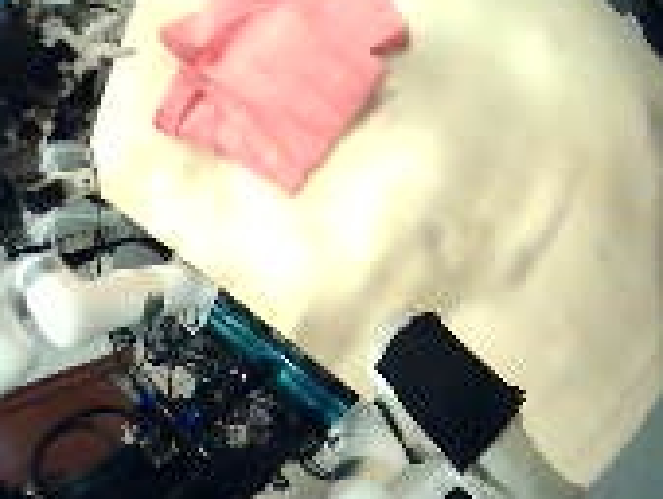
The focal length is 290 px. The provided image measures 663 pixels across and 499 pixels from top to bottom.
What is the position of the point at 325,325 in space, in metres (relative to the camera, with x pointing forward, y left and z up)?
(0.431, 0.005, -0.109)

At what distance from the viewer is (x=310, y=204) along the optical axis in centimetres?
42.8

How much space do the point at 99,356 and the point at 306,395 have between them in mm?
1687

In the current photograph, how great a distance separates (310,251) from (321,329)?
11.5 cm

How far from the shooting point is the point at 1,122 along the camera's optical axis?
10.6cm

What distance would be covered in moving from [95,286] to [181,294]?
0.17m

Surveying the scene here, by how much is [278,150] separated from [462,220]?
25.2 centimetres

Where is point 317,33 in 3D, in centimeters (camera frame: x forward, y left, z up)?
(35.0, -0.6, 28.0)

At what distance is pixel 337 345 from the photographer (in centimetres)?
42.8

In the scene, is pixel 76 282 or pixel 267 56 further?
pixel 267 56

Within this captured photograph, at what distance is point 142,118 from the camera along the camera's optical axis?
0.50 metres

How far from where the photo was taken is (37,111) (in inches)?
5.32

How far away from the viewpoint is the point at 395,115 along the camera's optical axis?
1.276ft

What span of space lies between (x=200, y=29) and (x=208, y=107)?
0.13 meters

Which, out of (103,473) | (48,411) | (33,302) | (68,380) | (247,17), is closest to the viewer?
(33,302)

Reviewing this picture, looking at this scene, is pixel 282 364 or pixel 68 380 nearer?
pixel 282 364

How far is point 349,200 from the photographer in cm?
41.3

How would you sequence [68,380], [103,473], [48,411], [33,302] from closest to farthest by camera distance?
[33,302]
[103,473]
[48,411]
[68,380]

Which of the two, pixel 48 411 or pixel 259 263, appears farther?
pixel 48 411

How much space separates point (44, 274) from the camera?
261 millimetres

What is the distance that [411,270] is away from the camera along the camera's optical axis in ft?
1.31

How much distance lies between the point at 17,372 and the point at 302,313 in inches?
16.04

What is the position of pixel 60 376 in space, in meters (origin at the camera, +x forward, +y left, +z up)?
(1.064, 1.471, -0.725)
